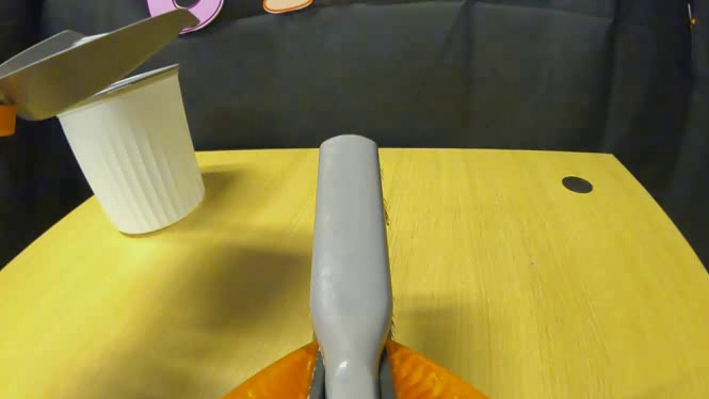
how far between the surface at x=407, y=392 and the broom located at x=350, y=252
5.7 cm
Depth estimate for the broom located at x=350, y=252, please.
11.7 cm
Find the distance between the surface at x=516, y=396 and the camera.
20.8 cm
how far away is the surface at x=317, y=371 from the camera in this shot
9.7 cm
Which lies at a shorter distance from the camera: the surface at x=170, y=382 or the surface at x=407, y=392?
the surface at x=407, y=392
From the surface at x=164, y=393, how far is the surface at x=420, y=370?
26.1 cm
I need to know if the surface at x=420, y=370 is closer than 20 cm to the camera. (Y/N)
Y
